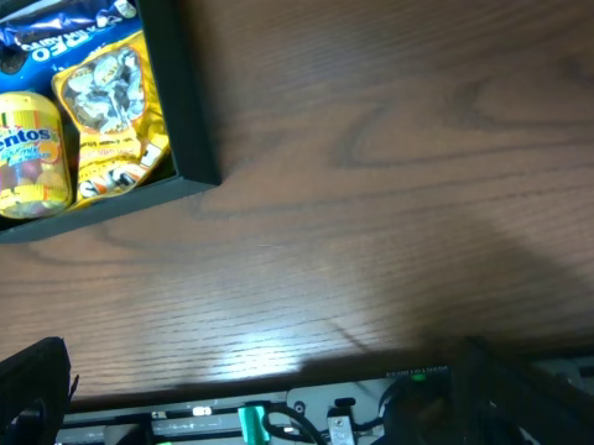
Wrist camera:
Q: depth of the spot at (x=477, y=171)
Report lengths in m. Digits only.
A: 0.319
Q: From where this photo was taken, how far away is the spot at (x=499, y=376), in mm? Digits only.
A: 82
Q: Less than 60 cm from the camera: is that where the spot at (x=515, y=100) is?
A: yes
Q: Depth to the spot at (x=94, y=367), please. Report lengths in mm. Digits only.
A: 371
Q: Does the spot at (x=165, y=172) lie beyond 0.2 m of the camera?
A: yes
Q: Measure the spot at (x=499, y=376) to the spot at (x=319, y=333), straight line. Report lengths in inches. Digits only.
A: 10.4
